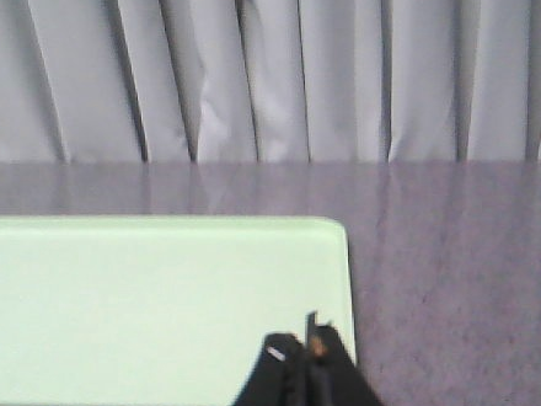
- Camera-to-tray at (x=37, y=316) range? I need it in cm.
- approx. 43.2 centimetres
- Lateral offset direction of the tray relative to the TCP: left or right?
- left
